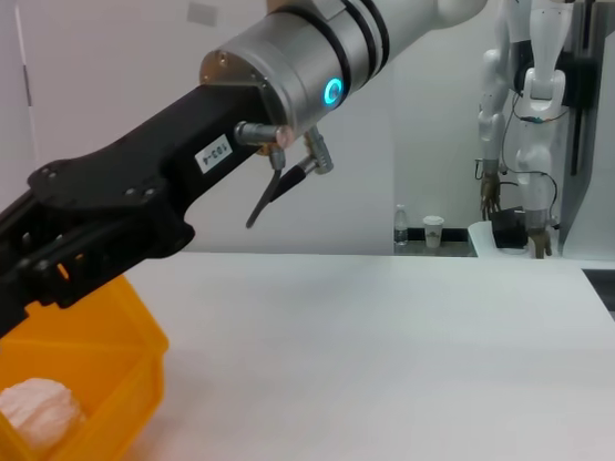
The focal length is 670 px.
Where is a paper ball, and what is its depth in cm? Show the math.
Pixel: (40, 406)
Edges: (19, 384), (64, 435)
Apparent size = sqrt((64 - 19)^2 + (435 - 384)^2) = 68 px
Actual size: about 4.1 cm
Distance from the camera = focal length * actual size / apparent size = 670 * 4.1 / 68 = 40.4 cm
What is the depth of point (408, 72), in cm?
252.7
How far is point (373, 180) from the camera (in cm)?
74.0
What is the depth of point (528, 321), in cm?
58.8
